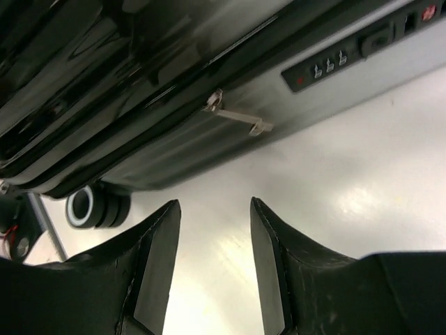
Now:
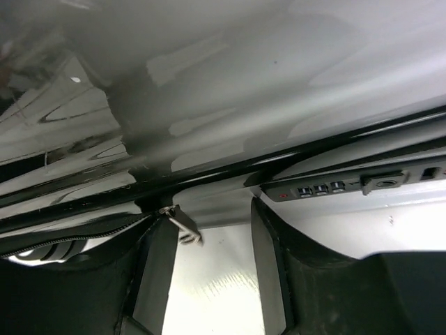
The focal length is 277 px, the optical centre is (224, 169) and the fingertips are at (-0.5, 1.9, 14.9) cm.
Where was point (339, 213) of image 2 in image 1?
[353, 104]
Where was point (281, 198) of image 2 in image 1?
[299, 85]
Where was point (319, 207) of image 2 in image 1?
[336, 97]
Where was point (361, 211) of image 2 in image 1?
[370, 101]
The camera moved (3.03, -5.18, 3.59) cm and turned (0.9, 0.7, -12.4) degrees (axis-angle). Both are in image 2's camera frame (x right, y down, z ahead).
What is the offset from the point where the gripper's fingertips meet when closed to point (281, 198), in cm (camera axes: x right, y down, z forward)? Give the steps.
In image 1: (299, 85)
Lens distortion: small
Corrected for the turn = (299, 85) rotated by (-0.9, -0.7, 12.4) degrees = (311, 108)
Shift in y = 108 - 198 = -90 px
Pixels from centre = 108 - 169 = -61 px
Depth = (focal length * move down - pixels from centre * move ahead) / shift = (277 * (-5.18) - (-61) * 3.59) / (-90) = (-1434.86 - (-218.99)) / (-90) = -1215.87 / (-90) = 13.5 cm
Right of the camera = (x - centre x) * depth / focal length = (281 - 224) * 13.5 / 277 = 2.8 cm
Down from the camera = (y - centre y) * depth / focal length = (198 - 169) * 13.5 / 277 = 1.4 cm
From the fingertips = (right, down, depth) - fingertips = (2.8, 1.4, 13.5) - (-0.5, 1.9, 14.9) = (3.3, -0.5, -1.4) cm
If I closed now, would that point be between the fingertips? maybe
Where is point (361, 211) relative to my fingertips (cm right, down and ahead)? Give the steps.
In image 1: (370, 101)
Lens distortion: small
Corrected for the turn = (370, 101) rotated by (-0.9, -0.7, 12.4) degrees = (376, 138)
Shift in y = 138 - 211 = -73 px
Pixels from centre = 138 - 169 = -31 px
Depth = (focal length * move down - pixels from centre * move ahead) / shift = (277 * (-5.18) - (-31) * 3.59) / (-73) = (-1434.86 - (-111.29)) / (-73) = -1323.57 / (-73) = 18.1 cm
Right of the camera ≈ 9.1 cm
Down from the camera ≈ 2.7 cm
From the fingertips = (right, down, depth) - fingertips = (9.1, 2.7, 18.1) - (-0.5, 1.9, 14.9) = (9.6, 0.8, 3.2) cm
If I closed now, would that point be between the fingertips? no
